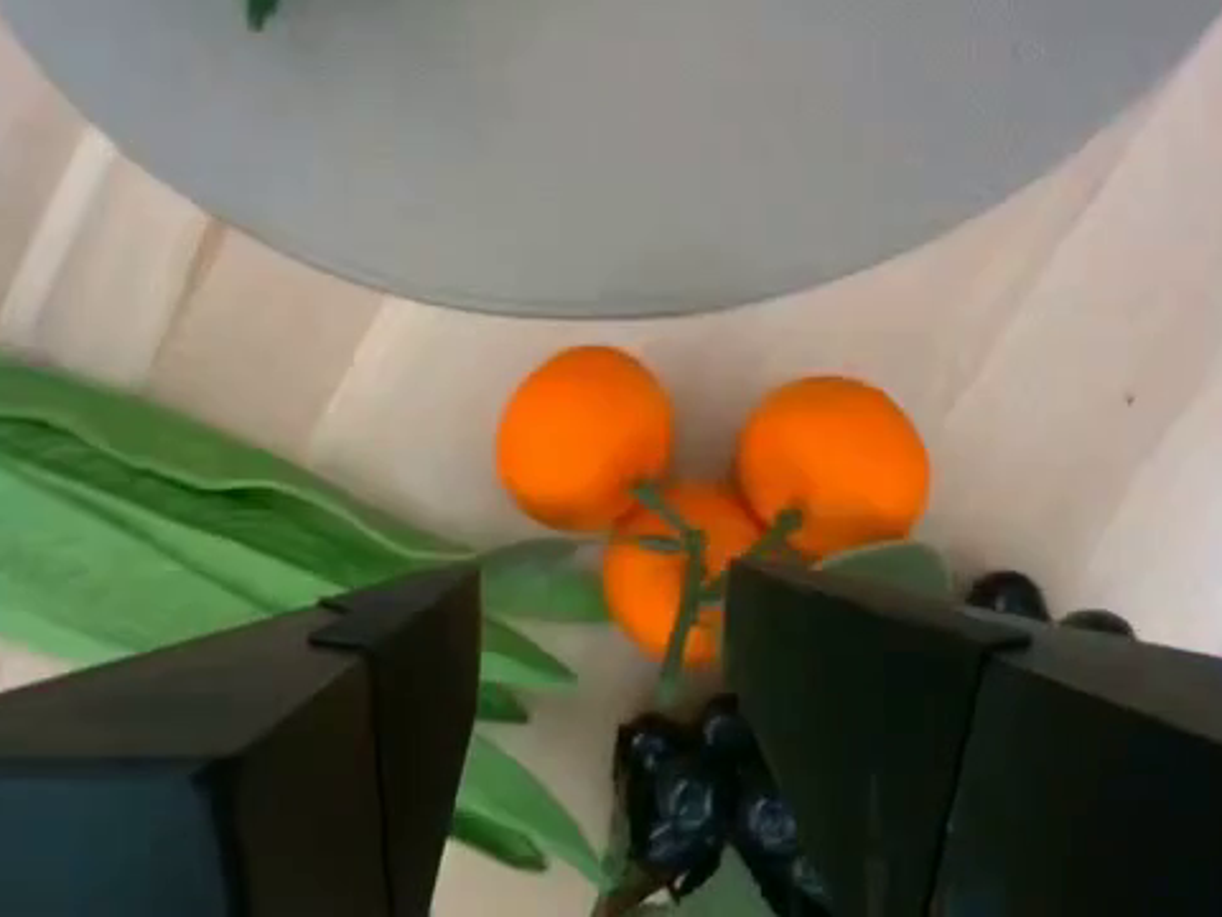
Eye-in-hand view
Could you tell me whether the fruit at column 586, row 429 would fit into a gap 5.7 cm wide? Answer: yes
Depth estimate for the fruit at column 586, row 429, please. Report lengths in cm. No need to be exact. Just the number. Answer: 18
